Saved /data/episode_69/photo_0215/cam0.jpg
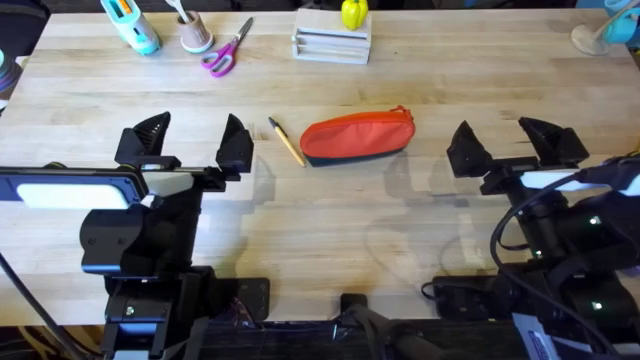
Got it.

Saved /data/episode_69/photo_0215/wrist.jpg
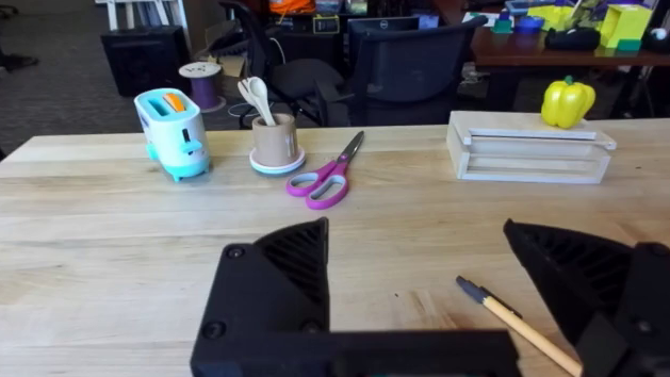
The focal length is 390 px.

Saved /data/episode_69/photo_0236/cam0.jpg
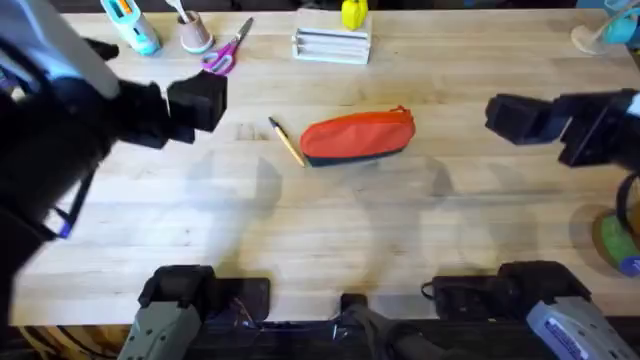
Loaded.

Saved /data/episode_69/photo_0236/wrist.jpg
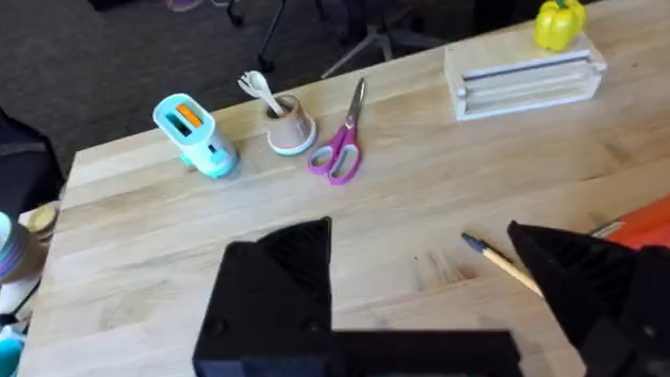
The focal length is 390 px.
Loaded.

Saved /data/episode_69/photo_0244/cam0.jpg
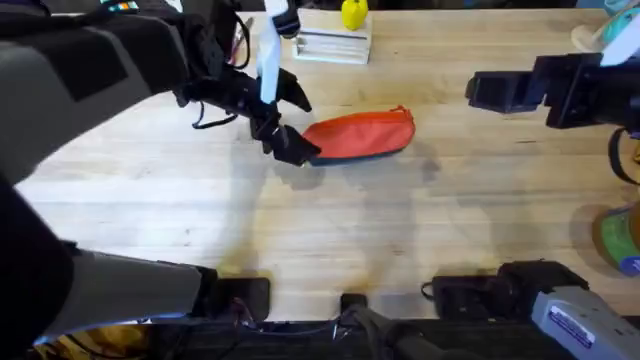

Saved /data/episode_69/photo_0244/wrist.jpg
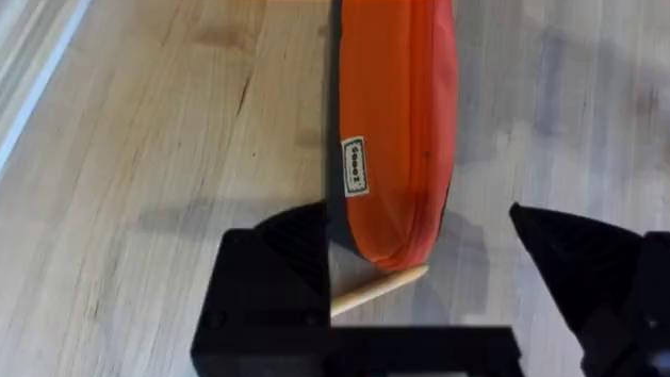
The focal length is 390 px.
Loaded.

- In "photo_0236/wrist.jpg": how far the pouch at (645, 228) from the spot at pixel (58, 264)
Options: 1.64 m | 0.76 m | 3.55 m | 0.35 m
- 0.76 m
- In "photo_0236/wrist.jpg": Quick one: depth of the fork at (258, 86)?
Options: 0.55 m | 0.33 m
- 0.55 m
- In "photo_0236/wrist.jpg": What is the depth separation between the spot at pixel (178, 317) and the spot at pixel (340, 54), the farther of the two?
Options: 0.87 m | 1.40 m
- 1.40 m
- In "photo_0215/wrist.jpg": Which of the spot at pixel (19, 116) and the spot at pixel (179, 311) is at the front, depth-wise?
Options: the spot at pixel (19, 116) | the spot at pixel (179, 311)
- the spot at pixel (179, 311)
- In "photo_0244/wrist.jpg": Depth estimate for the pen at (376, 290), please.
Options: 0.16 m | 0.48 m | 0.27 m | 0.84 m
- 0.27 m
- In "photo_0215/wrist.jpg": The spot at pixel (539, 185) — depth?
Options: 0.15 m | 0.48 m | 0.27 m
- 0.48 m
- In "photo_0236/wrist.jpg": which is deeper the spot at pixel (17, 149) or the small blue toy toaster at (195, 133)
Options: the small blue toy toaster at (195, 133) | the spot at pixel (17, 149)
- the spot at pixel (17, 149)
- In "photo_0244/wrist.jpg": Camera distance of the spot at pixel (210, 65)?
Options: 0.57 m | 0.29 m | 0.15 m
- 0.29 m
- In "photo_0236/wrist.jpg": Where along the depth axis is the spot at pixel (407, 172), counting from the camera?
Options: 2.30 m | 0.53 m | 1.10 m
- 0.53 m
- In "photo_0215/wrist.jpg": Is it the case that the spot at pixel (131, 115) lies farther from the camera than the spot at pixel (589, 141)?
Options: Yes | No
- Yes
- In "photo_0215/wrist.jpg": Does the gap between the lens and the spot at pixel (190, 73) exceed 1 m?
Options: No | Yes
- Yes
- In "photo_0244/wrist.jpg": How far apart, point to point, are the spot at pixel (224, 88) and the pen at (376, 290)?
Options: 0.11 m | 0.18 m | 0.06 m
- 0.18 m
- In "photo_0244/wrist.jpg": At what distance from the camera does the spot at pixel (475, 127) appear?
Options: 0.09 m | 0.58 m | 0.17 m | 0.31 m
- 0.31 m
